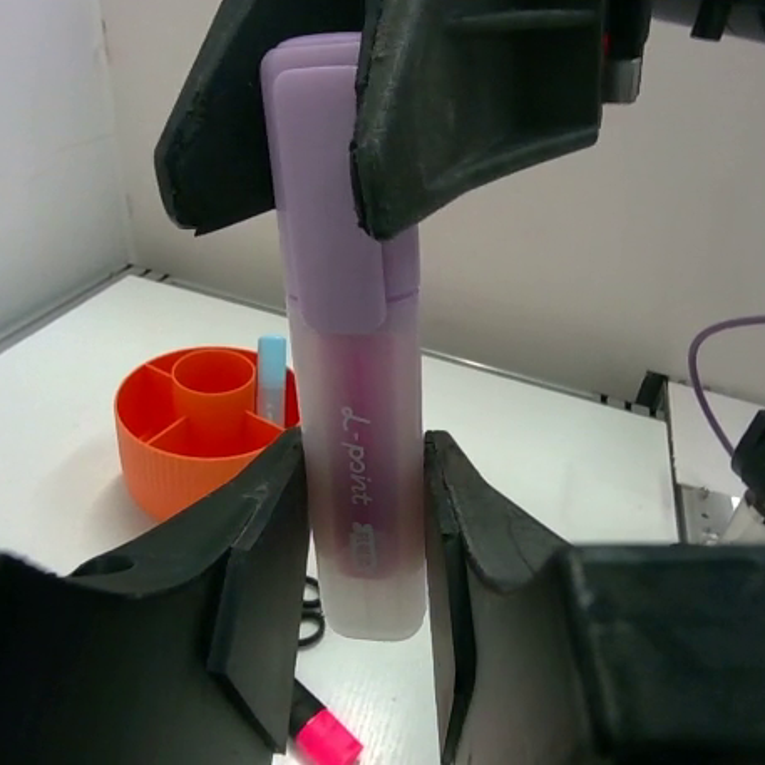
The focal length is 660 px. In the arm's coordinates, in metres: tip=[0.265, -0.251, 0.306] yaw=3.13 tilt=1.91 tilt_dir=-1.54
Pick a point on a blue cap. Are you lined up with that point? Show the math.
Blue cap: pixel (273, 345)
Going straight down, the gripper lands: below the picture
Error right in the picture ≈ -0.074 m
Error up in the picture ≈ 0.356 m
Picture right, in the arm's axes = (cos(yaw), sin(yaw)) = (cos(3.13), sin(3.13)) = (-1.000, 0.012)
Picture up, in the arm's axes = (-sin(yaw), cos(yaw)) = (-0.012, -1.000)
Move = error right · picture right + error up · picture up = -0.074 · (-1.000, 0.012) + 0.356 · (-0.012, -1.000) = (0.070, -0.357) m
Goal = tip + move = (0.265, -0.251) + (0.070, -0.357) = (0.335, -0.608) m
Length of the move = √(0.070² + (-0.357)²) = 0.364 m
Lined up (within 0.02 m)? 0.364 ≥ 0.02, so no
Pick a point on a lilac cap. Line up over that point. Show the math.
Lilac cap: pixel (343, 275)
Going straight down, the gripper lands: below the picture
Error right in the picture ≈ -0.008 m
Error up in the picture ≈ -0.019 m, ignoring height (the point only appears above the landing spot because of the viewpoint)
Picture right, in the arm's axes = (cos(yaw), sin(yaw)) = (cos(3.13), sin(3.13)) = (-1.000, 0.012)
Picture up, in the arm's axes = (-sin(yaw), cos(yaw)) = (-0.012, -1.000)
Move = error right · picture right + error up · picture up = -0.008 · (-1.000, 0.012) + (-0.019) · (-0.012, -1.000) = (0.008, 0.019) m
Goal = tip + move = (0.265, -0.251) + (0.008, 0.019) = (0.273, -0.232) m
Length of the move = √(0.008² + 0.019²) = 0.021 m
Already lined up (within 0.02 m)? 0.021 ≥ 0.02, so no
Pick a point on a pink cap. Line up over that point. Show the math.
Pink cap: pixel (325, 740)
Going straight down, the gripper lands: below the picture
Error right in the picture ≈ 0.000 m
Error up in the picture ≈ 0.095 m
Picture right, in the arm's axes = (cos(yaw), sin(yaw)) = (cos(3.13), sin(3.13)) = (-1.000, 0.012)
Picture up, in the arm's axes = (-sin(yaw), cos(yaw)) = (-0.012, -1.000)
Move = error right · picture right + error up · picture up = 0.000 · (-1.000, 0.012) + 0.095 · (-0.012, -1.000) = (-0.001, -0.095) m
Goal = tip + move = (0.265, -0.251) + (-0.001, -0.095) = (0.264, -0.346) m
Length of the move = √((-0.001)² + (-0.095)²) = 0.095 m
Already lined up (within 0.02 m)? 0.095 ≥ 0.02, so no
